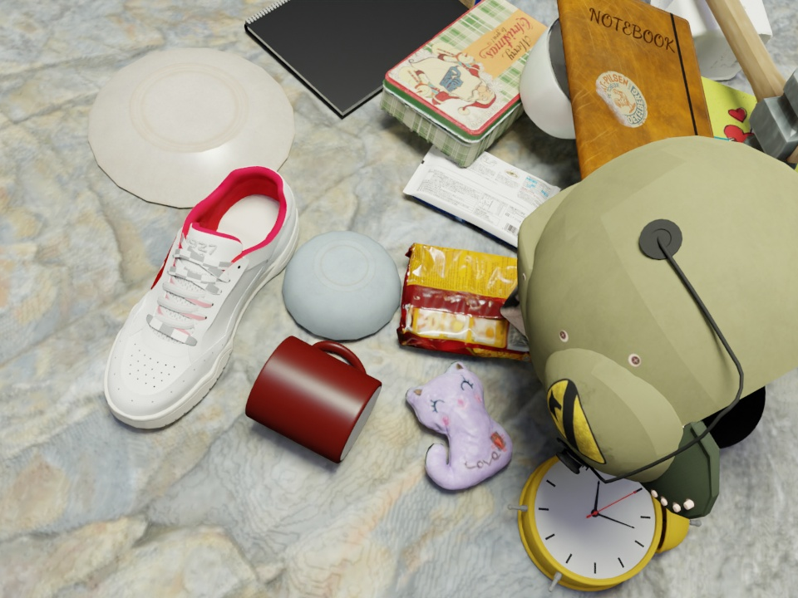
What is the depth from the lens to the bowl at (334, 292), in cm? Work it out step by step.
Edge pixels: (282, 285), (401, 285)
True span across the view ≈ 10.6 cm
Span in pixels = 401 - 282 = 119 px
Focal length ≈ 760 px
Distance = focal length · true span / span in pixels = 760 · 10.6 / 119 = 67.7 cm
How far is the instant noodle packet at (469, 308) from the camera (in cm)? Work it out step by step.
Edge pixels: (398, 337), (524, 337)
True span across the view ≈ 11.4 cm
Span in pixels = 524 - 398 = 126 px
Distance = focal length · true span / span in pixels = 760 · 11.4 / 126 = 68.8 cm
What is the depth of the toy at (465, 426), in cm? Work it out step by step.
Edge pixels: (429, 381), (482, 481)
True span across the view ≈ 9.5 cm
Span in pixels = √((482 - 429)² + (481 - 381)²) = 113 px
Distance = focal length · true span / span in pixels = 760 · 9.5 / 113 = 63.9 cm
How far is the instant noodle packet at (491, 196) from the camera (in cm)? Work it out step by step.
Edge pixels: (421, 161), (530, 214)
True span across the view ≈ 11.9 cm
Span in pixels = √((530 - 421)² + (214 - 161)²) = 121 px
Distance = focal length · true span / span in pixels = 760 · 11.9 / 121 = 74.7 cm
